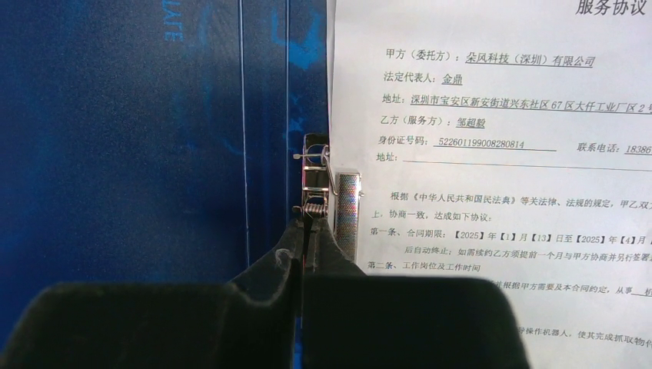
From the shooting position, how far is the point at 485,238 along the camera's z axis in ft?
0.534

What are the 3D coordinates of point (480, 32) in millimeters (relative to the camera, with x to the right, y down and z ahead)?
(63, -64, 135)

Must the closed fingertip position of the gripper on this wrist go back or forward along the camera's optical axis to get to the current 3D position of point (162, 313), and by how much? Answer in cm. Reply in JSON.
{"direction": "back", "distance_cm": 11.9}

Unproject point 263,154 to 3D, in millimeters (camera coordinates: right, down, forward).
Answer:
(-29, -15, 151)

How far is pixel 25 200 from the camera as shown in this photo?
150mm

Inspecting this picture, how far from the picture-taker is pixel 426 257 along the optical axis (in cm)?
16.4

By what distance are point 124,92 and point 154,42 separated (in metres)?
0.025

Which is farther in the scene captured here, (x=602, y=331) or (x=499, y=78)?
(x=602, y=331)

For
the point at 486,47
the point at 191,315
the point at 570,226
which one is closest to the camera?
the point at 191,315

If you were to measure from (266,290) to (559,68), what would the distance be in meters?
0.160

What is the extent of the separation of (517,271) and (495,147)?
6.7cm

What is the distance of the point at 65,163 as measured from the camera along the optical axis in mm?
147

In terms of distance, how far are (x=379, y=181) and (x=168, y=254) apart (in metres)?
0.107

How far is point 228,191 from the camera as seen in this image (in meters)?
0.155

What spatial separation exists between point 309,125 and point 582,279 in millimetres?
161

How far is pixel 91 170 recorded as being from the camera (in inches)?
5.84

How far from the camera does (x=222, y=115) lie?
0.476 ft

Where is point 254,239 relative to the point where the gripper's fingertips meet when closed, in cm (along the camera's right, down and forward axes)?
(-2.7, 0.7, 1.2)

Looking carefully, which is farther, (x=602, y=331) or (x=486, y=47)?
(x=602, y=331)

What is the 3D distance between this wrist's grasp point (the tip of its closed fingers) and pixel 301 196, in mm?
16

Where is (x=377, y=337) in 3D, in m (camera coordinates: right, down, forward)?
(0.005, 0.013, 0.030)

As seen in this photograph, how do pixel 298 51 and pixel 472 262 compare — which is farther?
pixel 472 262

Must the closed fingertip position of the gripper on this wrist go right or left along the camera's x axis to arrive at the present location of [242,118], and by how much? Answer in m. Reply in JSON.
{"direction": "left", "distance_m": 0.029}

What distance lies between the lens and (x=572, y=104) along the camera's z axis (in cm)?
14.5

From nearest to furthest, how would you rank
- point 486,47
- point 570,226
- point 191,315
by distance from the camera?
point 191,315 → point 486,47 → point 570,226

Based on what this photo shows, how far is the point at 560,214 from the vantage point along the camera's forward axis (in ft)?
0.523

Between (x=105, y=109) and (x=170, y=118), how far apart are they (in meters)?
0.027
